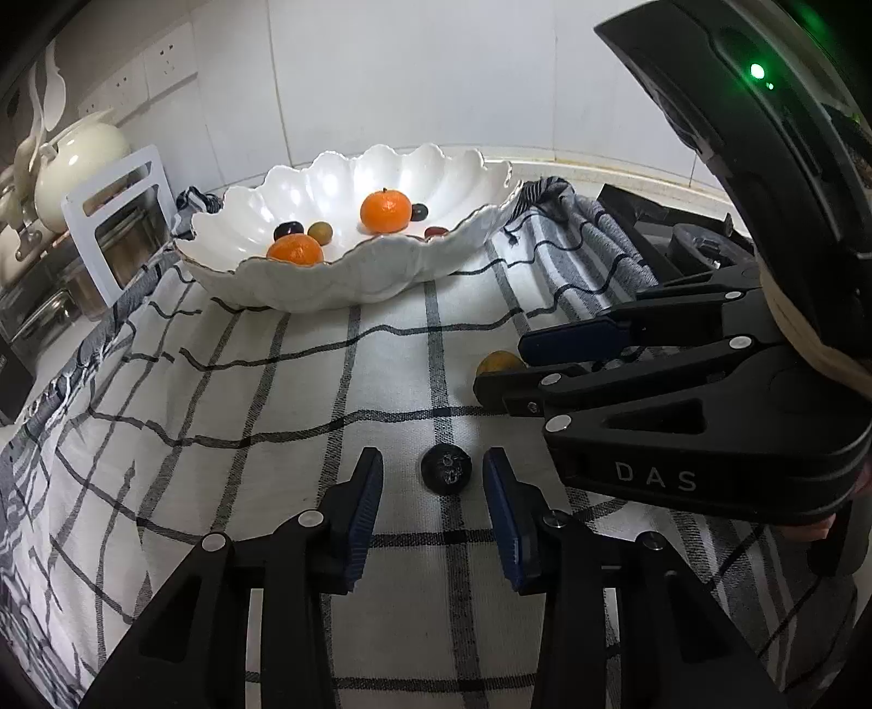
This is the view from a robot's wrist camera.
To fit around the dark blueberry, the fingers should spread 22 millimeters.
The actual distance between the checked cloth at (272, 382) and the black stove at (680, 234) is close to 325 millimeters.
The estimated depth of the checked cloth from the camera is 183 millimeters.
